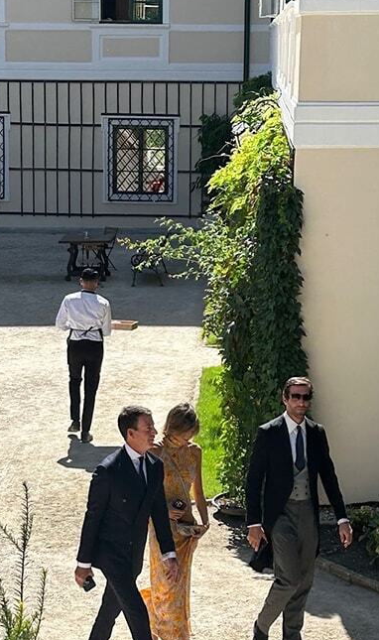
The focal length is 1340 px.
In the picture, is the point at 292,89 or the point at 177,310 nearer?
the point at 292,89

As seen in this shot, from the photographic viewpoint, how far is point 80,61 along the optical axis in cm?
2381

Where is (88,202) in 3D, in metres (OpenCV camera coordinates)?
(-1.83, -2.13, 24.28)

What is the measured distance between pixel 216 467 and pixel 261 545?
331 centimetres

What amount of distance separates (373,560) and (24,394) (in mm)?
5227

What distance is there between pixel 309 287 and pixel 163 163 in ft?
49.3

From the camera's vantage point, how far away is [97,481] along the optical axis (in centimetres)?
681

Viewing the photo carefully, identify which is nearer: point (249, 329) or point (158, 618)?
point (158, 618)

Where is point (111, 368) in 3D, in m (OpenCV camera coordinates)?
(-0.83, 0.52, 14.19)

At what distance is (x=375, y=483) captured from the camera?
9812 millimetres

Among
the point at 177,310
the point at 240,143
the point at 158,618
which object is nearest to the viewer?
the point at 158,618

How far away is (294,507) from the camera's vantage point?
7.37m

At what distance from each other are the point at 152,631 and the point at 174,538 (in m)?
0.54

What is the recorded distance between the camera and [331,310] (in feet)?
31.4

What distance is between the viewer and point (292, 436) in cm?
740

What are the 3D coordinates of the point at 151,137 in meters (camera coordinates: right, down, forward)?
(-0.69, -3.31, 24.23)

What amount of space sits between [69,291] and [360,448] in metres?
9.35

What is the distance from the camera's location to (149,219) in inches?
955

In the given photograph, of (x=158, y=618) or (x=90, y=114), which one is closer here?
(x=158, y=618)

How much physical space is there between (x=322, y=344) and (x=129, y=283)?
983cm

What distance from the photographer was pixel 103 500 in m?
6.81

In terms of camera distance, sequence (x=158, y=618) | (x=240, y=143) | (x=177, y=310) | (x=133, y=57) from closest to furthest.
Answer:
(x=158, y=618) → (x=240, y=143) → (x=177, y=310) → (x=133, y=57)

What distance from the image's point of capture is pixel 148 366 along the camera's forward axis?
14285 mm
